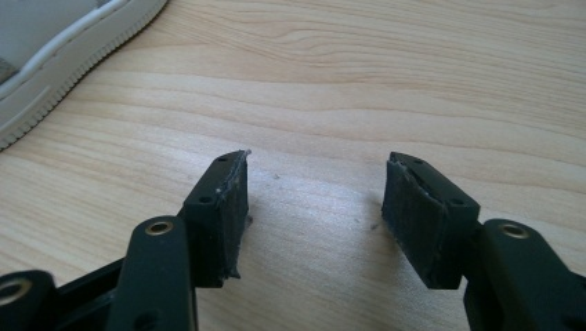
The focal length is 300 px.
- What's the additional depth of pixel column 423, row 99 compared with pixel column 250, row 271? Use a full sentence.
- Measured from the camera, pixel column 423, row 99 sits behind pixel column 250, row 271 by 0.037 m.
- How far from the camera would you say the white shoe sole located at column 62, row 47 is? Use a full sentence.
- The scene depth at the white shoe sole located at column 62, row 47 is 0.125 m.
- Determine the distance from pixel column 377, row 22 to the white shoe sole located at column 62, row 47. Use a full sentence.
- The segment joining pixel column 377, row 22 and the white shoe sole located at column 62, row 47 has a length of 0.150 m.
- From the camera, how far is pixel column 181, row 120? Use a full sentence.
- Along the camera's viewing axis, pixel column 181, row 120 is 0.129 m out.
